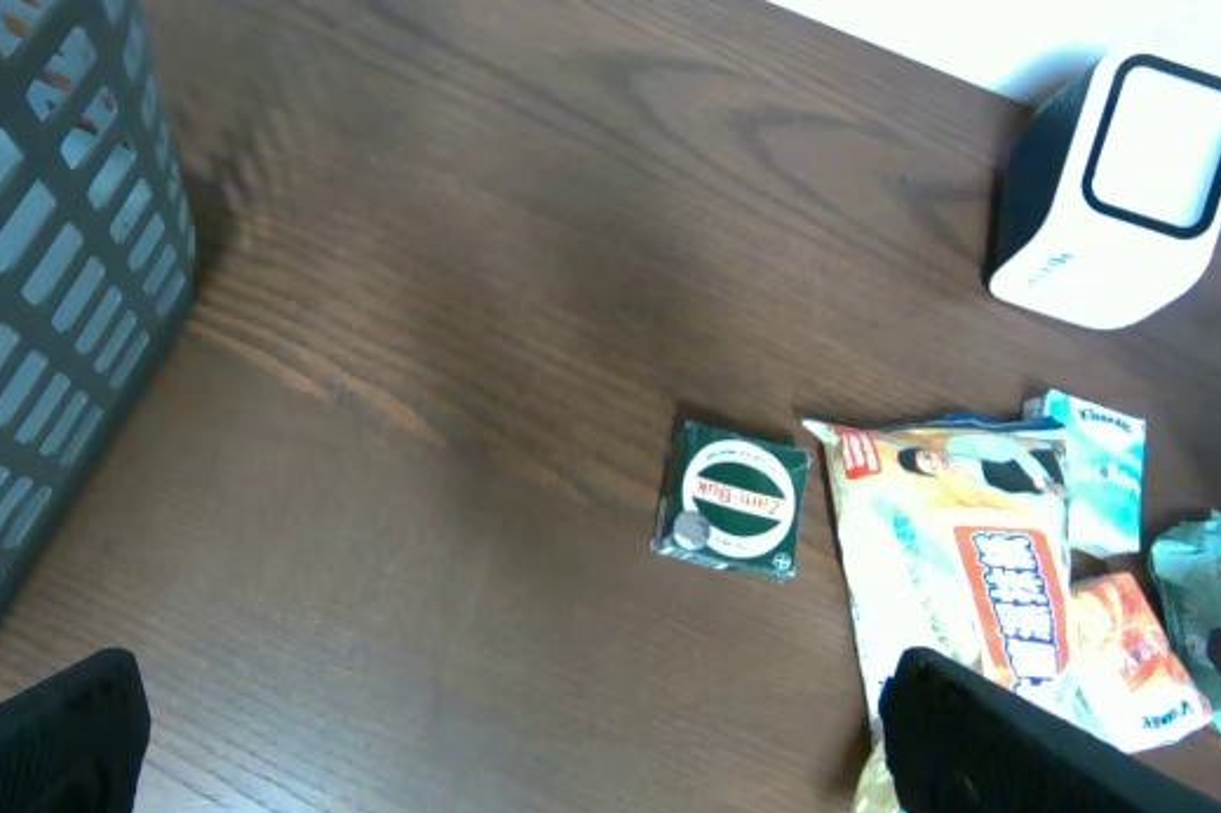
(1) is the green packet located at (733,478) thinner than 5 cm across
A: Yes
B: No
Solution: B
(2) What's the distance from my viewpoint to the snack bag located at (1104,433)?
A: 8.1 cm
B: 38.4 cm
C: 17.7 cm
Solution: B
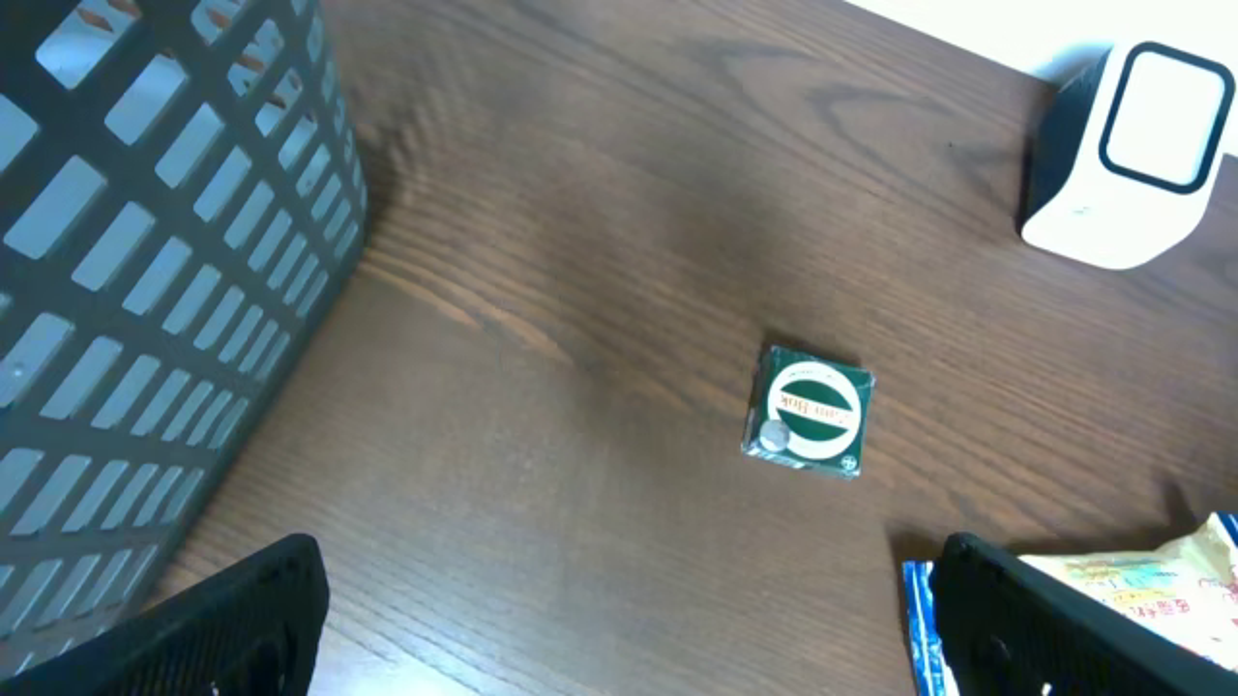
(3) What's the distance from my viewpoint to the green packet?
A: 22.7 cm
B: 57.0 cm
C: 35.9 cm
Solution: C
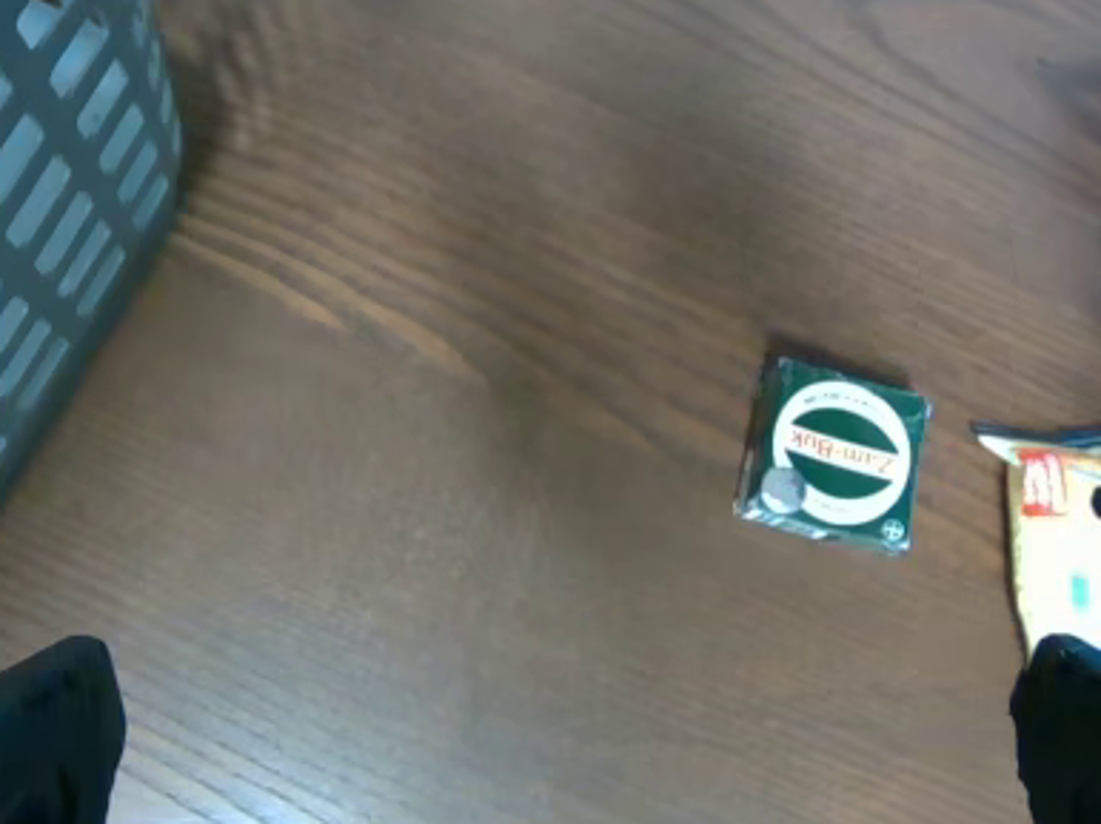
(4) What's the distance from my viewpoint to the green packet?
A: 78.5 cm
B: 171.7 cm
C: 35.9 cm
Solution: C
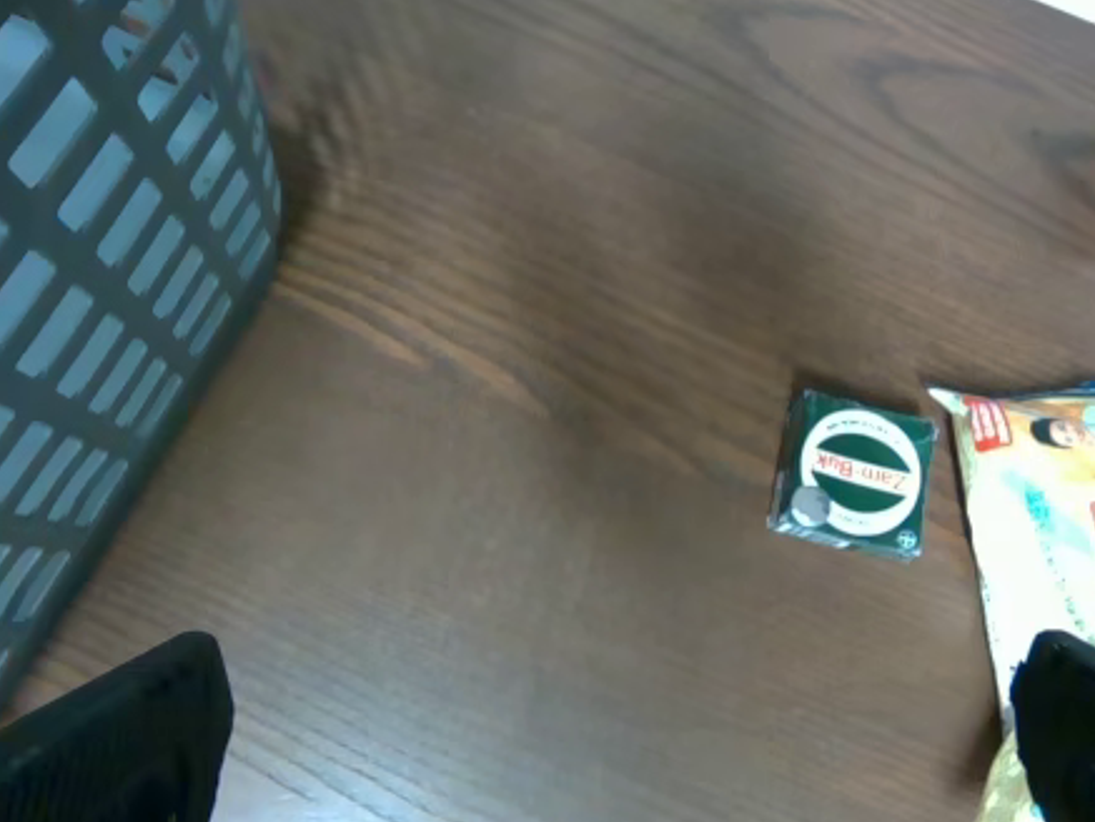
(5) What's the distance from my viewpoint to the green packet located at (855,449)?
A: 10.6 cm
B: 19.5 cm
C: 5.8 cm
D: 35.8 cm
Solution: D
